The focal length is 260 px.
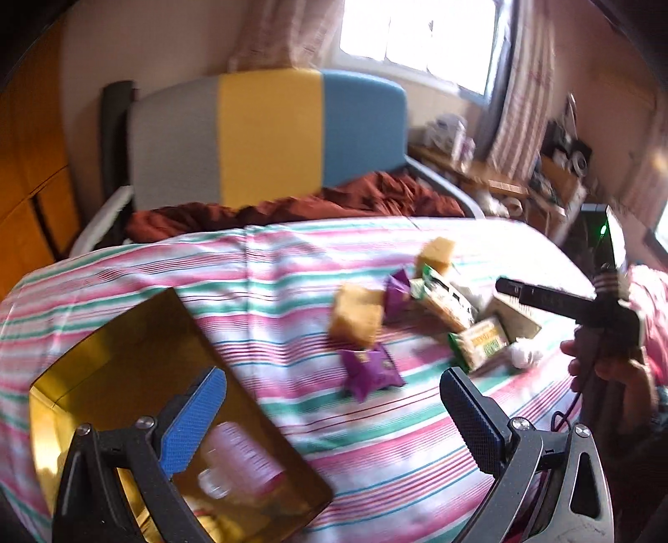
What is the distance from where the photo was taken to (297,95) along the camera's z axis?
28.44 inches

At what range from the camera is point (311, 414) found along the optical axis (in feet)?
0.769

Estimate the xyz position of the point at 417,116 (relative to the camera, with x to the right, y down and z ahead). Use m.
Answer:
(0.478, -0.989, 1.139)

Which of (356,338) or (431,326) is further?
(431,326)

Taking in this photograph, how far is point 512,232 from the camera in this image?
60.7cm

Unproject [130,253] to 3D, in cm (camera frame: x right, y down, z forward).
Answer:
(-38.4, -7.4, 37.3)

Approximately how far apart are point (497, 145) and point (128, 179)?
1998 millimetres

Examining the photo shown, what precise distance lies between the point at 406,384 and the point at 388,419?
48mm

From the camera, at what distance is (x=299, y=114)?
76.2cm

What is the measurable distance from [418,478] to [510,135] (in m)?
1.836

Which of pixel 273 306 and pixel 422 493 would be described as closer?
pixel 422 493

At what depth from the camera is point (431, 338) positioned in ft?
1.028

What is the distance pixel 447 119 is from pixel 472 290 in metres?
1.187

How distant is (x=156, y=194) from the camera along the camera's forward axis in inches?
29.61

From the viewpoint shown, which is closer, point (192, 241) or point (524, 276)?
point (192, 241)

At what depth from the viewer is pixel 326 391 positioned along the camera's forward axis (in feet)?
0.819

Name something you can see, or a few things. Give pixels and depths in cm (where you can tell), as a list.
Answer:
- blurred clear bottle (240, 460)
- shiny gold rectangular tin (125, 347): 24.5 cm

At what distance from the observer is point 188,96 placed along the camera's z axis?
1.992 feet
